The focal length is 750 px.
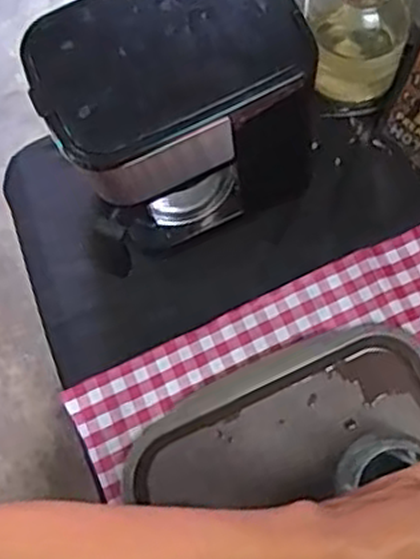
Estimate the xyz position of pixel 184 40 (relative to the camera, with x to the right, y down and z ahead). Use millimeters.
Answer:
(-19, -174, 534)

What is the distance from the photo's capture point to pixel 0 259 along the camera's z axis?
1.549m

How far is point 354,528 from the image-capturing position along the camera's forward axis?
0.520 meters

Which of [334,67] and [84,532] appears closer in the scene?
[84,532]

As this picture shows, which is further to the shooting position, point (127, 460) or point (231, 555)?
point (127, 460)

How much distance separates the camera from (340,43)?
765 mm

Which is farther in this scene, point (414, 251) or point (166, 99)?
point (414, 251)

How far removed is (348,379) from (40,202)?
1.175ft

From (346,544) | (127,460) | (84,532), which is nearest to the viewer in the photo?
(84,532)

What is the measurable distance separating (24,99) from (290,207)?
108.3 cm

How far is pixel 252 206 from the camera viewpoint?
0.721m

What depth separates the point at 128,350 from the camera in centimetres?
74.2

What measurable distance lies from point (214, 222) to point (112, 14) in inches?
9.67

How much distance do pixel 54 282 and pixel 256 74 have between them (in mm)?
341

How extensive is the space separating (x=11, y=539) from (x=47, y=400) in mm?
1098

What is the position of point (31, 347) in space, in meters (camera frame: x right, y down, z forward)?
(-0.342, 0.127, 1.510)

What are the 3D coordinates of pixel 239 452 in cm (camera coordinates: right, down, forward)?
(2.8, 15.7, 70.7)

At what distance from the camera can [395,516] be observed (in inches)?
20.80

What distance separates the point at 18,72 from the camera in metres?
1.684

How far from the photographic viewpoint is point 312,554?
1.650ft

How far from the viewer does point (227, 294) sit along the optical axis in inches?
29.22

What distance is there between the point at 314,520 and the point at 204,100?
0.297 metres

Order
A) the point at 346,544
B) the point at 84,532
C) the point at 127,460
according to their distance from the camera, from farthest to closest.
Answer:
the point at 127,460 > the point at 346,544 > the point at 84,532
